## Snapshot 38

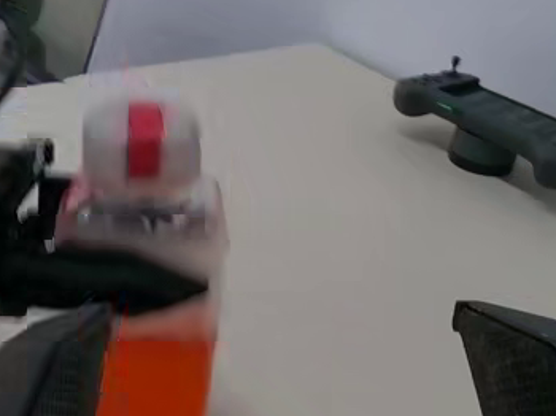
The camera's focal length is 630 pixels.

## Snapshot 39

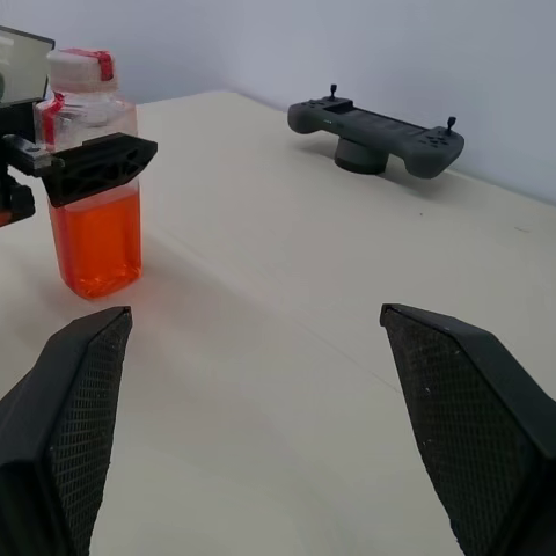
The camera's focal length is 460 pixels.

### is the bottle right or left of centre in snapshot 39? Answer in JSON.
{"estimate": "left"}

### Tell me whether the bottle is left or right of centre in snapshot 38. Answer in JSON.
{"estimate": "left"}

